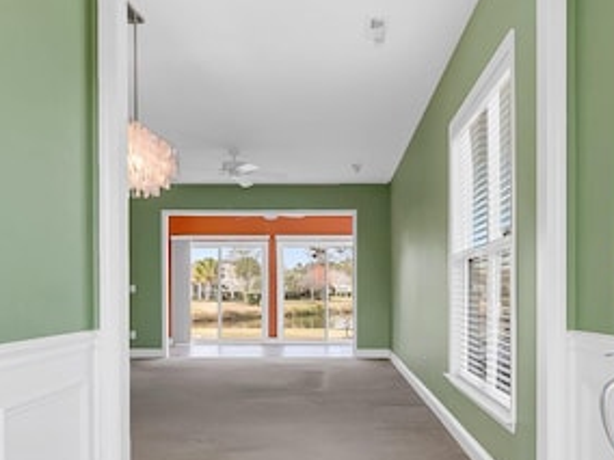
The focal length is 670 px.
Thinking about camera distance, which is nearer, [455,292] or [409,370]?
[455,292]

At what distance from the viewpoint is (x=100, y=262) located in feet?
8.00

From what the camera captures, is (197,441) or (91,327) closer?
(91,327)

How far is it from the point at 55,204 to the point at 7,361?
1.97ft

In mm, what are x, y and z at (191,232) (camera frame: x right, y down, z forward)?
(-2251, 92, 13348)

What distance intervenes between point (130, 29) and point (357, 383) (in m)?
4.63

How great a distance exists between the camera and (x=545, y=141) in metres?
2.48

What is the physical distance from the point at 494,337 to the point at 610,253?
2.04 meters

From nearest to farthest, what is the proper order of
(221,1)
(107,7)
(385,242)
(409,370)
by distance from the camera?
(107,7) < (221,1) < (409,370) < (385,242)

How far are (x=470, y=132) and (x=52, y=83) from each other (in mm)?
3219

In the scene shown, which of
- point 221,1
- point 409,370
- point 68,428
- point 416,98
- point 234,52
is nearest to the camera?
point 68,428

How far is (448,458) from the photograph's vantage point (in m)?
4.08

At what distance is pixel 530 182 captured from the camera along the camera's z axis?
3.07 metres

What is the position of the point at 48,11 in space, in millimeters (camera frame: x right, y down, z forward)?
(-791, -657, 2193)

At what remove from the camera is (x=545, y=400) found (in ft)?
7.86

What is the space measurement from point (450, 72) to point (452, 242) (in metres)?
1.28

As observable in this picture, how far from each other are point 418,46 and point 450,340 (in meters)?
2.22

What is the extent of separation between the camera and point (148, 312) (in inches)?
434

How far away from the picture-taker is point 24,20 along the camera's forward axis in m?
2.02

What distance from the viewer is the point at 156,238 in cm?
1115

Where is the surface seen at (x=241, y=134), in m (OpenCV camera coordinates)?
(-0.72, -1.01, 7.62)

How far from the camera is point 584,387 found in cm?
224

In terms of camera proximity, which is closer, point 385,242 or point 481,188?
point 481,188
